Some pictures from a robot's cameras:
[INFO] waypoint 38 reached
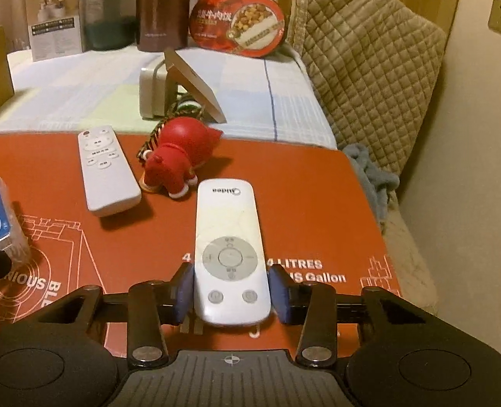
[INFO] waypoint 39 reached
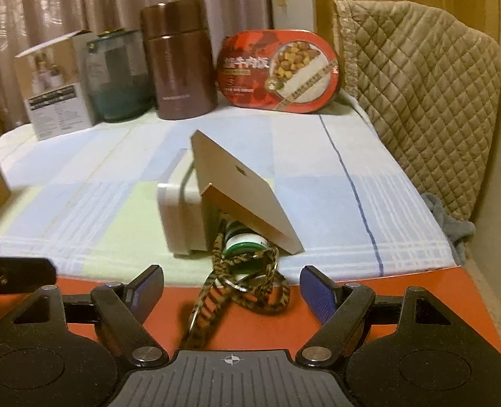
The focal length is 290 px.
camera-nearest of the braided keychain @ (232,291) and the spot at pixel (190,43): The braided keychain @ (232,291)
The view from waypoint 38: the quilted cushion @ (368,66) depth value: 591 mm
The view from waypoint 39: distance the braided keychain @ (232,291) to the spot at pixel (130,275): 82 mm
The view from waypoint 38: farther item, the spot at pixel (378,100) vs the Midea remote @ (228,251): The spot at pixel (378,100)
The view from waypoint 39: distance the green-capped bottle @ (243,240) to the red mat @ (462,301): 161 mm
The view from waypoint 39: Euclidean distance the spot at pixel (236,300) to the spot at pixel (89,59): 466 mm
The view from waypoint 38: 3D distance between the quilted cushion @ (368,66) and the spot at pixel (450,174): 362 mm
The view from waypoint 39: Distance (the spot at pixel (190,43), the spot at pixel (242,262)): 359 mm
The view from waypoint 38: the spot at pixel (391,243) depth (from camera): 649 mm
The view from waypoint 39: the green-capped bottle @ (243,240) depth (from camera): 179 mm
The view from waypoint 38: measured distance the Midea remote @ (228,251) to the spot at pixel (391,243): 617 mm
